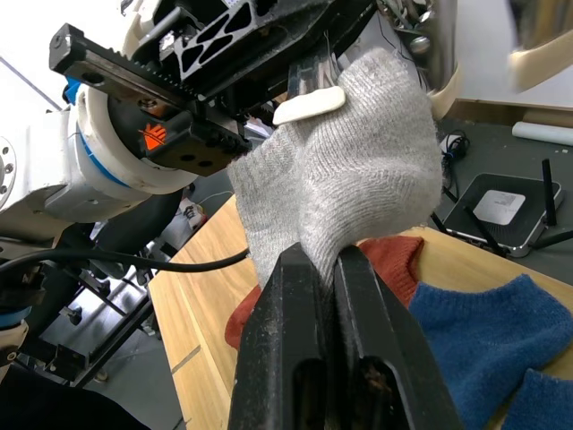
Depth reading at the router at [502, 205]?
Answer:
Its depth is about 93.0 cm.
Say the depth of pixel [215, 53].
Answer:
11.8 cm or so.
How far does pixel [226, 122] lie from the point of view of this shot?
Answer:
Depth: 14.3 cm.
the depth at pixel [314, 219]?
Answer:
I'd say 8.5 cm.
